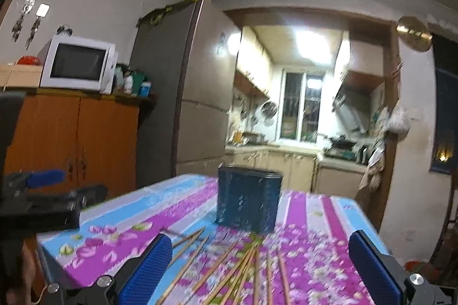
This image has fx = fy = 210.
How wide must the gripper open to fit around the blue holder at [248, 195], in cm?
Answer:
14.0 centimetres
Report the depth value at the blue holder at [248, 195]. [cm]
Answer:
46.4 centimetres
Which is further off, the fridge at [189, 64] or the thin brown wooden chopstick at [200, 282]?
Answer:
the fridge
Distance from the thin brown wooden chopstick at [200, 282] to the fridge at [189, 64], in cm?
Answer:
110.4 centimetres
